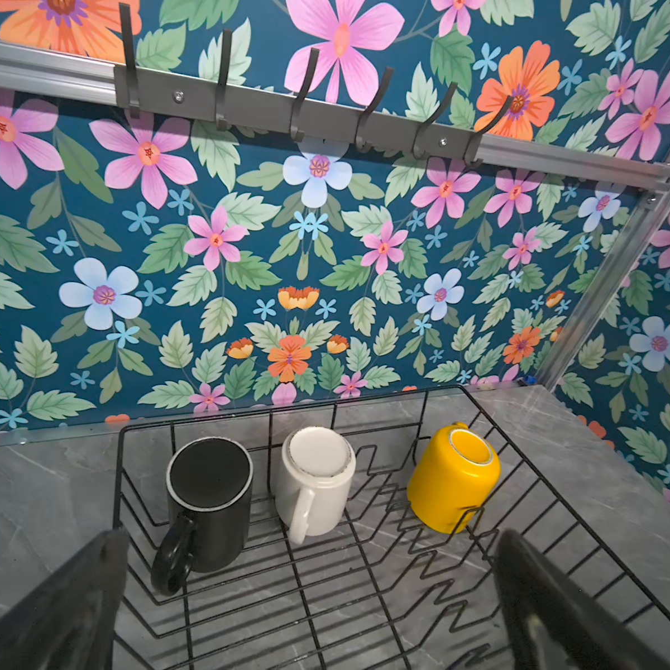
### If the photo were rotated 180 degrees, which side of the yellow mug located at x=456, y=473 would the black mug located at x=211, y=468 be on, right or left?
right

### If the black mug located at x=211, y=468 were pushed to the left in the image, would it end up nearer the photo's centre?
no

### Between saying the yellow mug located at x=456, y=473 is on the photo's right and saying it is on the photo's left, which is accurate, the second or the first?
the first

